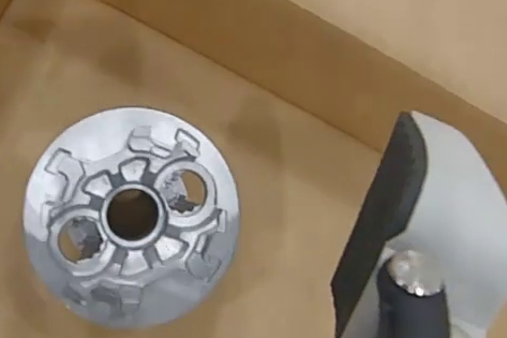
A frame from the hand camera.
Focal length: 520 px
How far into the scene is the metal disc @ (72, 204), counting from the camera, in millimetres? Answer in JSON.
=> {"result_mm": 133}
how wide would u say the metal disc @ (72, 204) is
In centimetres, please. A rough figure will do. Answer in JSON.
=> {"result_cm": 6}
